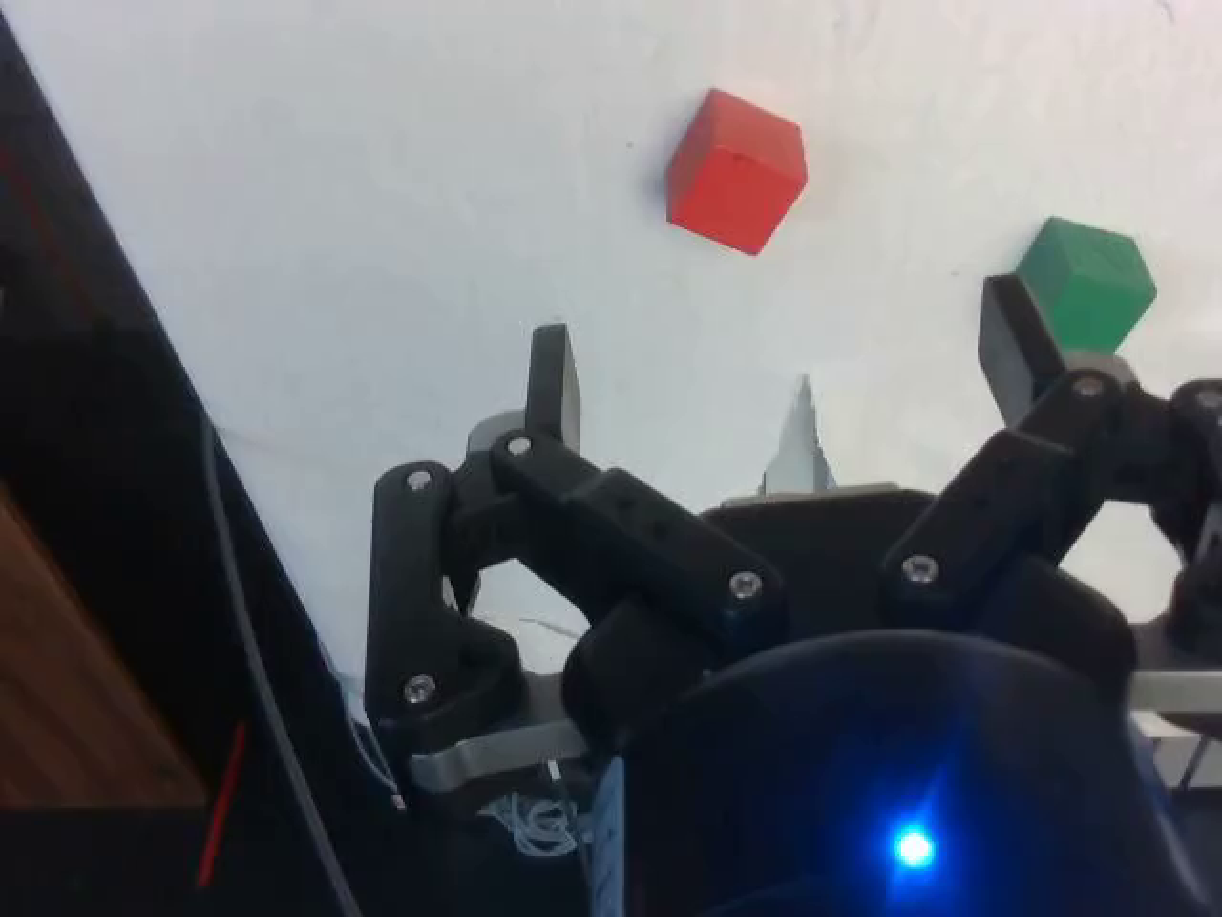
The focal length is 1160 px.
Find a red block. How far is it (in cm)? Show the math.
Position in the image: (736, 170)
Endpoints: (708, 238), (765, 111)
Apparent span = sqrt((765 - 708)^2 + (238 - 111)^2) = 139 px
True span: about 6.6 cm
Distance = focal length * true span / apparent span = 1160 * 6.6 / 139 = 55.1 cm
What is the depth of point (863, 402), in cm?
70.0
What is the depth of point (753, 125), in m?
0.55
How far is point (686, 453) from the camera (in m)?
0.74
